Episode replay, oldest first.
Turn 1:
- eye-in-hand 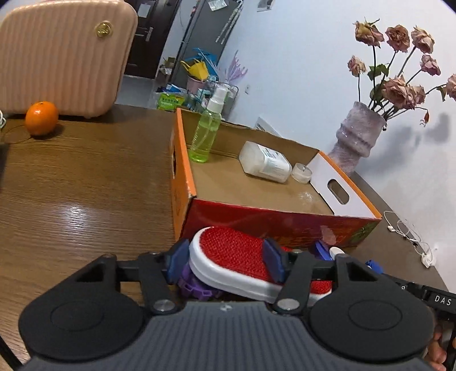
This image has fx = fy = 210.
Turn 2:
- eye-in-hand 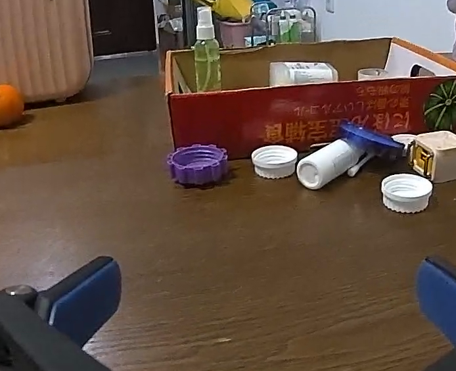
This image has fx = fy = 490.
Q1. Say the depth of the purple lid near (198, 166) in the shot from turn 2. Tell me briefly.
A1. The camera is 42.4 centimeters from the purple lid near (198, 166) in the shot from turn 2.

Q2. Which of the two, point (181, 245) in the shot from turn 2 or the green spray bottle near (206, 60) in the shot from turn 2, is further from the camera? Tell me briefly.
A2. The green spray bottle near (206, 60) in the shot from turn 2, it's more distant.

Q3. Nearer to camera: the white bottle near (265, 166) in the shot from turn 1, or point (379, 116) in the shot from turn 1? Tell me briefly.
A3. The nearer one is the white bottle near (265, 166) in the shot from turn 1.

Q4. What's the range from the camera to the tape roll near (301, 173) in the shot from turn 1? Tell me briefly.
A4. Close to 42.7 centimeters.

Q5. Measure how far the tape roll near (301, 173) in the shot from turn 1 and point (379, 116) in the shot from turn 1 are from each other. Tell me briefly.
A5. Just about 36.1 centimeters.

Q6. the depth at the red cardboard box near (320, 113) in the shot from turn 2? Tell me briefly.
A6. 46.5 centimeters or so.

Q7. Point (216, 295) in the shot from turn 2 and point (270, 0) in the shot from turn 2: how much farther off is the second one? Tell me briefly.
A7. 231.4 centimeters.

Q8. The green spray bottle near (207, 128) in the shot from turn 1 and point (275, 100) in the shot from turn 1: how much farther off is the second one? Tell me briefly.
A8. Something like 106.1 centimeters.

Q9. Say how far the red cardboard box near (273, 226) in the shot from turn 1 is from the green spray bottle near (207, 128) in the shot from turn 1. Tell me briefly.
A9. Close to 18.6 centimeters.

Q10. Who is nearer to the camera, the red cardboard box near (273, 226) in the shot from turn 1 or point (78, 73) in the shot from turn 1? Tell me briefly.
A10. The red cardboard box near (273, 226) in the shot from turn 1 is nearer.

